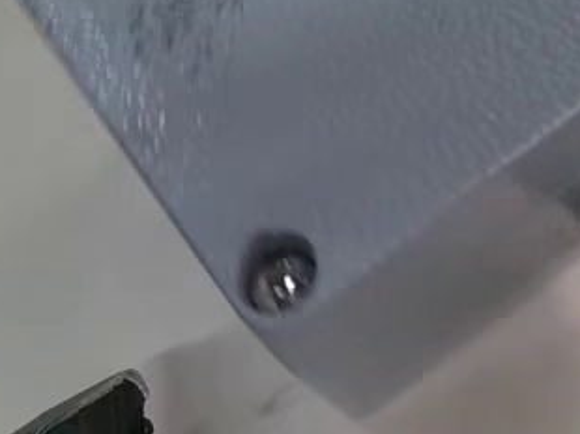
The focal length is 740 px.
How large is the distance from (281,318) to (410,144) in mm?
20

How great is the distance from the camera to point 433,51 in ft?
0.234

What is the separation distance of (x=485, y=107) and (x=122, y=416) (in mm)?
64

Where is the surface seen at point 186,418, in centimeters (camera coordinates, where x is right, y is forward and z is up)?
(-1.7, 11.8, -3.3)

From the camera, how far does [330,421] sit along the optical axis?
0.115 meters

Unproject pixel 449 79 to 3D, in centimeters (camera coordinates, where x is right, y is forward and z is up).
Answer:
(1.5, 7.0, 1.3)

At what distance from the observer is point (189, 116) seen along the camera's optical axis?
0.075 meters

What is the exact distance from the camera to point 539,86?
67 millimetres

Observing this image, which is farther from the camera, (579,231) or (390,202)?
(579,231)

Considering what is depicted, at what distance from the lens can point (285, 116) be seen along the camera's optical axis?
0.073 m

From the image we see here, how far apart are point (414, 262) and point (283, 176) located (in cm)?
1.5

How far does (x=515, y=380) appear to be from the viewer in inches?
4.45

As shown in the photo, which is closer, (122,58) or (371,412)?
(122,58)

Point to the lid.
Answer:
(416, 47)

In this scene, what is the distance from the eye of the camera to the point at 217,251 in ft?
0.225

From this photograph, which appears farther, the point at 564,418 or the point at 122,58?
the point at 564,418

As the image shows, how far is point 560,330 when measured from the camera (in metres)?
0.115

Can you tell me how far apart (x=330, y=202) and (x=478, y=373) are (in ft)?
0.196
